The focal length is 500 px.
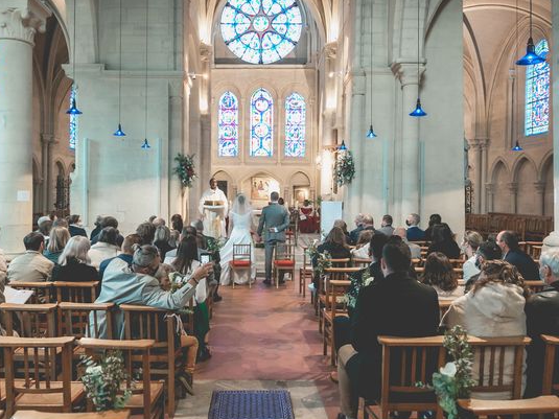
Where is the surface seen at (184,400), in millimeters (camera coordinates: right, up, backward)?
(-779, -1565, -4049)

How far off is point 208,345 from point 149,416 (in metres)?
2.86

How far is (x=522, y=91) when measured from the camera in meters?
21.1

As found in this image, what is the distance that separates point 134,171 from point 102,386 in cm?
1100

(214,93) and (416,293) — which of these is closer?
(416,293)

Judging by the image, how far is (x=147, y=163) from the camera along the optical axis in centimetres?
1267

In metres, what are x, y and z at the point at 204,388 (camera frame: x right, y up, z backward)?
(-0.66, -1.56, -4.34)

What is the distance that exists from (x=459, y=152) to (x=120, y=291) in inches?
416

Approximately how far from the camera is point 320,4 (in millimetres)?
21991

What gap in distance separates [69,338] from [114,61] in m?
11.5

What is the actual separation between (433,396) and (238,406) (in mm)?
1562

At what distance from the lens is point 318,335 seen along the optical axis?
6093mm

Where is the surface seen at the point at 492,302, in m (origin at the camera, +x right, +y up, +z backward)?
(1.27, -0.56, -3.04)

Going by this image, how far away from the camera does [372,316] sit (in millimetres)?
3046

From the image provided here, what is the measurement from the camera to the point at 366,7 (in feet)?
43.4

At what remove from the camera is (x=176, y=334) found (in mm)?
3765

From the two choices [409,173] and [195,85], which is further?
[195,85]

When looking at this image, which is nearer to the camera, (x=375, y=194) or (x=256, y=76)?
(x=375, y=194)

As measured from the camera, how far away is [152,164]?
12661 mm

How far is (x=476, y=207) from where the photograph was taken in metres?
23.4

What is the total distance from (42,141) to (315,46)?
52.5ft

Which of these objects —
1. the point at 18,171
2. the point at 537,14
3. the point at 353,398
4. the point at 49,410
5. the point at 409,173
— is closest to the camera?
the point at 49,410

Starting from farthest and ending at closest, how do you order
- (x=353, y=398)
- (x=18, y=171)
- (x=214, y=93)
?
(x=214, y=93) > (x=18, y=171) > (x=353, y=398)
